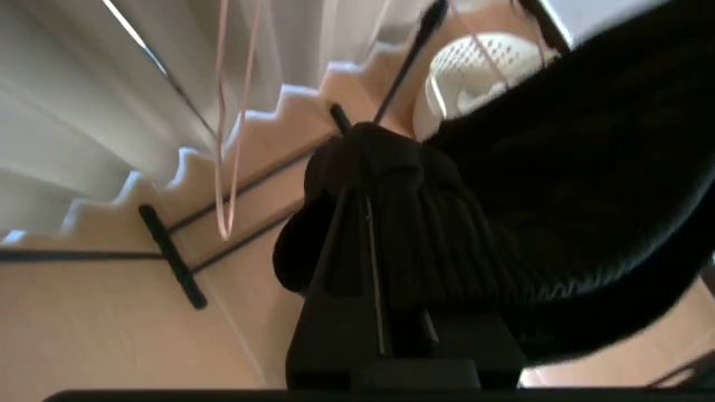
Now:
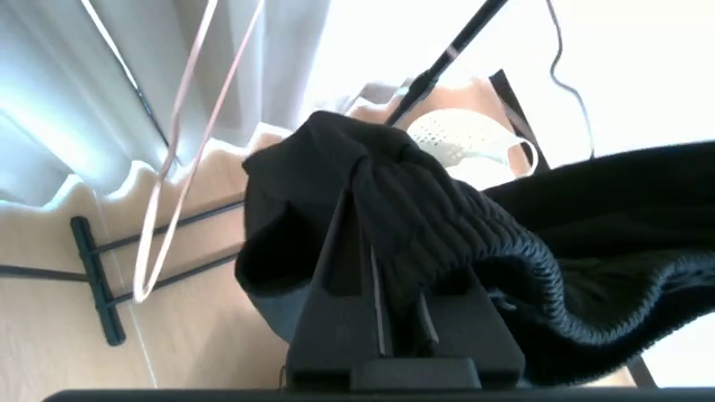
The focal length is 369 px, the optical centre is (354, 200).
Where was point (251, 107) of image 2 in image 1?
[273, 73]
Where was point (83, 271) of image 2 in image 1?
[159, 251]
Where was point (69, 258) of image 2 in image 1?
[145, 241]
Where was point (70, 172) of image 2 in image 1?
[131, 169]
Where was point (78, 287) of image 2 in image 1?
[159, 264]
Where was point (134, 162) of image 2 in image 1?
[181, 149]
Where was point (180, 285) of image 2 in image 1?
[246, 249]
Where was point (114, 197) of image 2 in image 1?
[171, 184]
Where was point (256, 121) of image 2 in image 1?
[279, 84]
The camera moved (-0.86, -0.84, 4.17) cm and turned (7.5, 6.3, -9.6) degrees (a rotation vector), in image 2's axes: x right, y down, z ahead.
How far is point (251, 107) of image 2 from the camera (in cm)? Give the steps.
Match in image 1: (273, 73)
Lens distortion: small
Without the rotation = (273, 73) rotated by (-7.5, -6.3, 9.6) degrees = (252, 107)
Disparity in x = 252 - 251 = 1 px, too small to triangulate
Depth: about 111.5 cm
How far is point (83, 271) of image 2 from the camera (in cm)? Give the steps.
Match in image 1: (159, 251)
Lens distortion: small
Without the rotation = (159, 251) rotated by (-7.5, -6.3, 9.6) degrees = (88, 266)
Disparity in x = 88 - 83 = 5 px, too small to triangulate
Depth: about 110.6 cm
